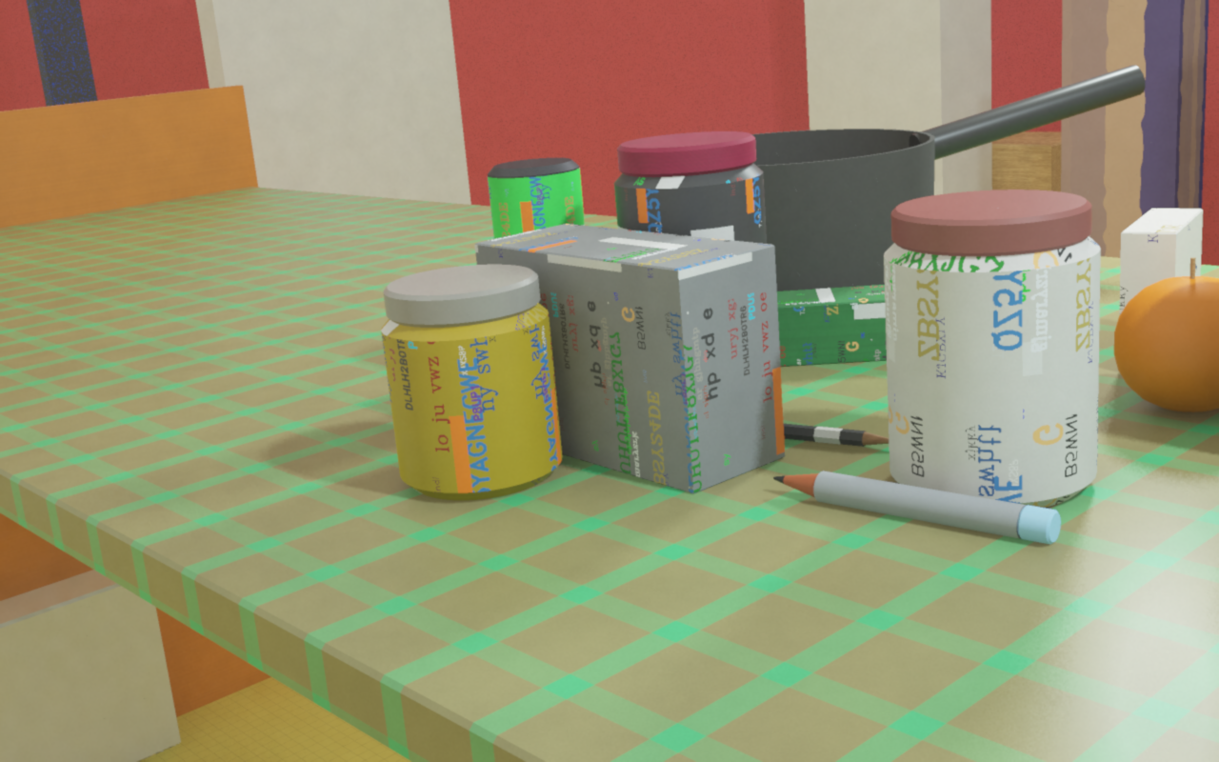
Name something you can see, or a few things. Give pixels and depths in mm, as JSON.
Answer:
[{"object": "marker", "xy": [930, 505], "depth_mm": 557}, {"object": "jar", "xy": [471, 381], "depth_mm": 615}]

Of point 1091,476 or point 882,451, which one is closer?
point 1091,476

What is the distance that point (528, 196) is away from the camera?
75.7 centimetres

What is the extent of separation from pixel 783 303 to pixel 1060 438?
27.7 centimetres

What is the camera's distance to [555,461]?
653mm

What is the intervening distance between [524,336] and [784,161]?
1.503ft

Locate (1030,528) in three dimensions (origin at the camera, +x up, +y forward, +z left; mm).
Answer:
(-58, 531, -165)

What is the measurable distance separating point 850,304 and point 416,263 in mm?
570

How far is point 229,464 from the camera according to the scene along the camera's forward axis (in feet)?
2.363

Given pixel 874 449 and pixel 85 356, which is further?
pixel 85 356

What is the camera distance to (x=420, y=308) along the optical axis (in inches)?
24.10

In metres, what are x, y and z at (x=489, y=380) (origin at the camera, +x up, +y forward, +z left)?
(0.000, 0.617, 0.055)

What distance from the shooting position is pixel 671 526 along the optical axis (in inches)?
23.01

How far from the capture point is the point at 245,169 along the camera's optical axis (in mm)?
2009

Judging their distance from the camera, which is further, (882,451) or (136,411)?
(136,411)

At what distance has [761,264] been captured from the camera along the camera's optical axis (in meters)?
0.626

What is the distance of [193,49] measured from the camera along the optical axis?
3.860m

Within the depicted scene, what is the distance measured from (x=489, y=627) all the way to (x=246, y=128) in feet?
5.389
